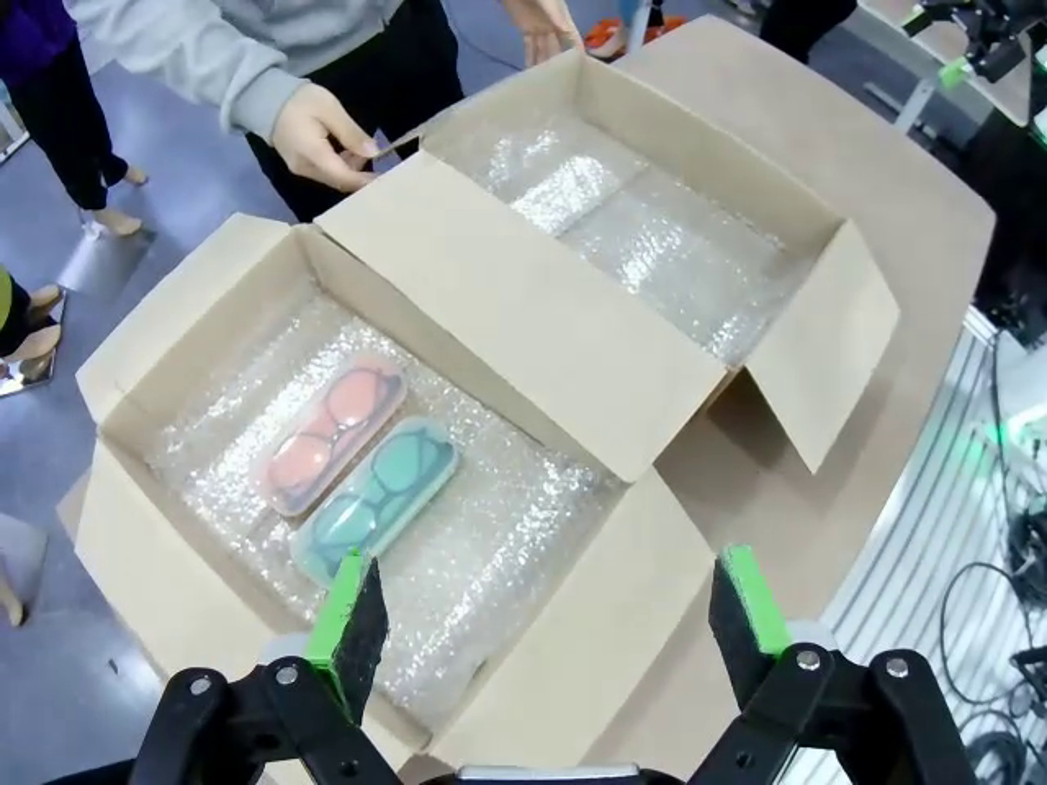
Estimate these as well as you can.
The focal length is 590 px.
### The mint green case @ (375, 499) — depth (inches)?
17.7 in

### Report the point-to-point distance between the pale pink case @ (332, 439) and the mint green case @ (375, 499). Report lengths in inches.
3.5 in

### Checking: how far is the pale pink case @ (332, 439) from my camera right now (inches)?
19.9 in

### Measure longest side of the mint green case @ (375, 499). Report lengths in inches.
6.4 in

